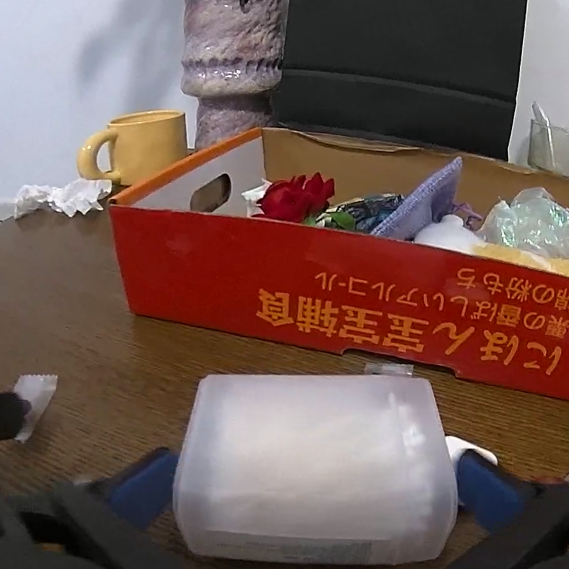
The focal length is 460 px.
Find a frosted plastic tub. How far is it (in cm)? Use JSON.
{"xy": [315, 470], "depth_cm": 12.9}
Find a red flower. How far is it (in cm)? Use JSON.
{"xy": [295, 198], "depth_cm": 25.2}
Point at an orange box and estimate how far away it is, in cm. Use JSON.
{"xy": [416, 313], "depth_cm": 20.7}
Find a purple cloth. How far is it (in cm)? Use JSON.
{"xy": [425, 200], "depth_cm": 25.2}
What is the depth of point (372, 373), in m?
0.224
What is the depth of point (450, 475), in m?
0.120
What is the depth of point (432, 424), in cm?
13.0
